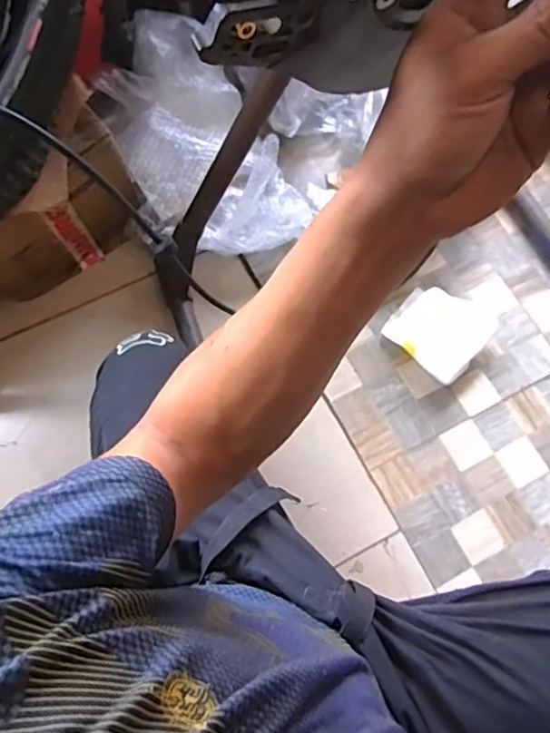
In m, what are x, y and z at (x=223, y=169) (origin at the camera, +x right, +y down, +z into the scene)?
(-0.076, -0.291, 0.857)

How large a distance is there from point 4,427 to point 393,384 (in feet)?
2.189

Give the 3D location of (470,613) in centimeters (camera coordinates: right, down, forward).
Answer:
(19.3, 24.5, 57.6)

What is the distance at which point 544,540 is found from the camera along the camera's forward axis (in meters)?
0.925

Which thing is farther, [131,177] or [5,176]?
[131,177]

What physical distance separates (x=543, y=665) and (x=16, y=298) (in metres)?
0.953

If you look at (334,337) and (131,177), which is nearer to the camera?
(334,337)

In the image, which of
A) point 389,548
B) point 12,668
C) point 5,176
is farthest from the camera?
point 389,548

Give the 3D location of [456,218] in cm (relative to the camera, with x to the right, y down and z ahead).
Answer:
(8.7, -7.1, 27.9)

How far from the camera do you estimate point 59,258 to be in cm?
101.3

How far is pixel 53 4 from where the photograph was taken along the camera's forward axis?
66.7 centimetres

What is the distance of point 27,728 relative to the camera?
210 millimetres

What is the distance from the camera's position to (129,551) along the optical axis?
311mm

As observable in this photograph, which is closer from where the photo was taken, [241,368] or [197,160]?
[241,368]

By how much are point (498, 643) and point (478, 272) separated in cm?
71.7

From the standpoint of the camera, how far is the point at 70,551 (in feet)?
0.945

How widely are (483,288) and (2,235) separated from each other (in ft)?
2.666

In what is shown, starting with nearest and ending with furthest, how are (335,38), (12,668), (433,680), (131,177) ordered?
(12,668) → (335,38) → (433,680) → (131,177)

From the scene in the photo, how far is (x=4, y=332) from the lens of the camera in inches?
41.05

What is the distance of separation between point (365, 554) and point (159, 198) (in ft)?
2.257

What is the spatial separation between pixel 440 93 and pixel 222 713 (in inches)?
10.64

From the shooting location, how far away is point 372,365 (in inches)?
39.82

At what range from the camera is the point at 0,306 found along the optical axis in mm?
1034
